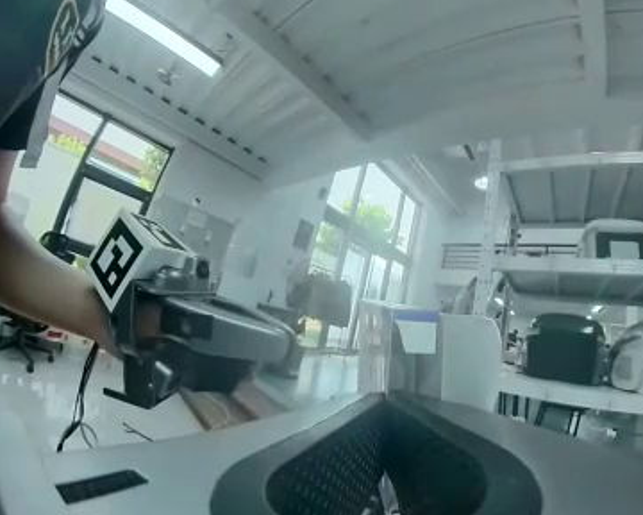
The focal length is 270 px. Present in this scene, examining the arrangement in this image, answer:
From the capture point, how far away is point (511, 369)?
0.876 metres

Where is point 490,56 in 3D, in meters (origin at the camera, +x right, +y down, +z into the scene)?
(0.994, -1.321, 1.267)

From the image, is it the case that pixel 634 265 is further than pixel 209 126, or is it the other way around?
pixel 209 126

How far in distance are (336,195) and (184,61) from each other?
3290mm

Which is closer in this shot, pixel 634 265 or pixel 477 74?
pixel 634 265

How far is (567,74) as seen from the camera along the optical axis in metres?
1.074

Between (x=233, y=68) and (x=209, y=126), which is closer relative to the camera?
(x=233, y=68)

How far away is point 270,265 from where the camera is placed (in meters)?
3.909

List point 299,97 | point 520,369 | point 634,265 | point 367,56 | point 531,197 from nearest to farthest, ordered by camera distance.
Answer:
point 634,265
point 520,369
point 531,197
point 367,56
point 299,97

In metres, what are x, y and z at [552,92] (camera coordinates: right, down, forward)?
(1.484, -1.166, 1.223)

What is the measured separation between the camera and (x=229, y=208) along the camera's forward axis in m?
3.543

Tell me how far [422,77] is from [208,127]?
2602mm

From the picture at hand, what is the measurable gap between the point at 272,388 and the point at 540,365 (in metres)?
2.502

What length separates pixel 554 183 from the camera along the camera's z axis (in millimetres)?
833

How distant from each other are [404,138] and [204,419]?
9.102 ft

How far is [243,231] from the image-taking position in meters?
3.622

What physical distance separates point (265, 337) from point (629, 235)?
119.9cm

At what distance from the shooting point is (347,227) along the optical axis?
5.095 meters

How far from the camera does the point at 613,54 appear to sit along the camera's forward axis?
759 mm

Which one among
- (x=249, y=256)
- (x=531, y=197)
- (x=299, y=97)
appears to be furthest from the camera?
(x=249, y=256)

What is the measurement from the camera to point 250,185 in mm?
3717

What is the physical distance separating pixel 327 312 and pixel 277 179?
211.5cm

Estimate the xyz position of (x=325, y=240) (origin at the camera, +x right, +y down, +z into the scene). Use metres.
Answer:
(0.072, -0.300, 4.870)
